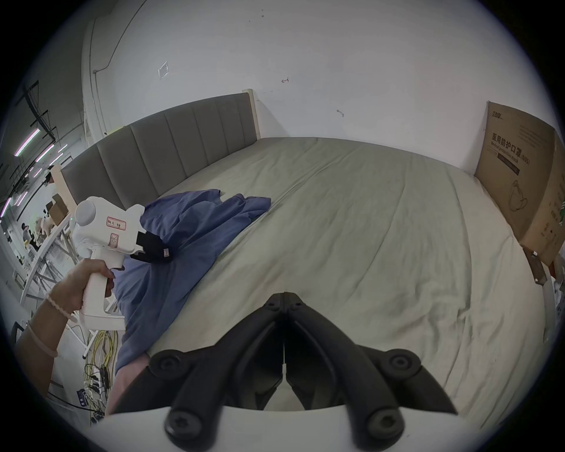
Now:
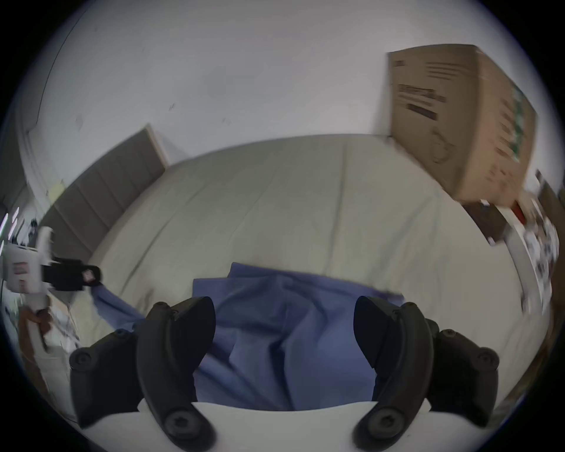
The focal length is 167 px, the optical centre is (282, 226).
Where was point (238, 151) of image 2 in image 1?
[351, 145]
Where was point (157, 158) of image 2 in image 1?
[253, 126]
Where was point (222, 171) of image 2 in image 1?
[345, 157]
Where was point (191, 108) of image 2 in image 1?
[306, 89]
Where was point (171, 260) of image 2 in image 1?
[325, 223]
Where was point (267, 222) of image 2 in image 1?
[421, 217]
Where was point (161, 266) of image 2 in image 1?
[310, 227]
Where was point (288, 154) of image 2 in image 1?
[406, 164]
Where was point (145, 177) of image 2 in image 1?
[238, 140]
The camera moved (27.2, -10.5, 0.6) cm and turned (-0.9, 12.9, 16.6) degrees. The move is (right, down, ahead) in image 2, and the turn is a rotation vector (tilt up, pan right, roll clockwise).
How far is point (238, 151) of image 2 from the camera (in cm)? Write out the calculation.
Match in image 1: (351, 145)
Lens distortion: too large to triangulate
Depth ≈ 78.0 cm
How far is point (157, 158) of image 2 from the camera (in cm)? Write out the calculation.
Match in image 1: (253, 126)
Lens distortion: too large to triangulate
Depth ≈ 89.5 cm
